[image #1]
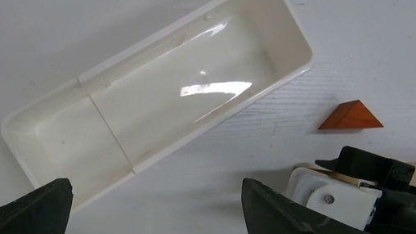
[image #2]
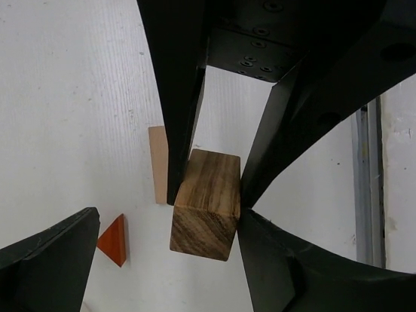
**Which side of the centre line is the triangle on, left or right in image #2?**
left

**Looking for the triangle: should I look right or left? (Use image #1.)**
right

